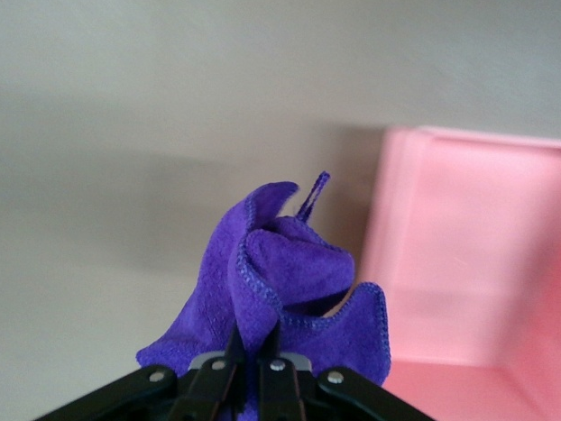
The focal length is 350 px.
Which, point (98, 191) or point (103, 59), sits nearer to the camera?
point (103, 59)

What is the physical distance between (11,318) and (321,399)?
1.689 feet

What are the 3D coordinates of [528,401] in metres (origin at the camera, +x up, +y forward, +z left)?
(-0.234, 0.420, -0.303)

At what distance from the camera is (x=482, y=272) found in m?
0.42

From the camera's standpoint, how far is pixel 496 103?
1.165ft

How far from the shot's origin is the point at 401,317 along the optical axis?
0.44 meters

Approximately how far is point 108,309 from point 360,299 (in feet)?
1.26

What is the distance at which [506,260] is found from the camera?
0.41 metres

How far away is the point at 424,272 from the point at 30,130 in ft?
1.55

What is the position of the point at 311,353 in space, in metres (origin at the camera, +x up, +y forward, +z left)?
(-0.059, 0.142, -0.013)

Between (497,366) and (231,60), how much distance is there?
0.51 metres

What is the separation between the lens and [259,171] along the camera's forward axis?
384mm

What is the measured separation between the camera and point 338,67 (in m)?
0.35

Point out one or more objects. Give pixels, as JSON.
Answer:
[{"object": "cloth", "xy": [280, 283]}]

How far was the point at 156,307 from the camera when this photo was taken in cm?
44.6

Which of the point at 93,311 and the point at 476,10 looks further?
the point at 93,311

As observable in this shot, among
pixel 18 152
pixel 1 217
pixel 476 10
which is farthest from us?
pixel 1 217

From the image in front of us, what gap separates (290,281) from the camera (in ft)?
0.55
